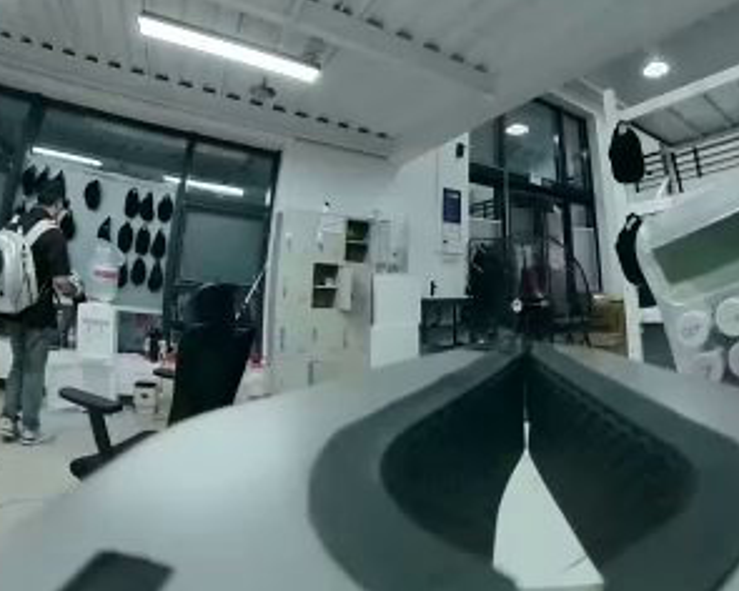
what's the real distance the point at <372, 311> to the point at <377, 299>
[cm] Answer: approx. 13.5 cm
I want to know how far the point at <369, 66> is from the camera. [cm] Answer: approx. 273.9 cm
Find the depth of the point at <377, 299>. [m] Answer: approx. 3.836 m
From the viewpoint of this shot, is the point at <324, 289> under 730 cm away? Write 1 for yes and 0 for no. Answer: 1
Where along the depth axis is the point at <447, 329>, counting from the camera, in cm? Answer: approx. 462.1 cm
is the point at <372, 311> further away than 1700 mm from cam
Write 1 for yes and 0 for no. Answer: 1
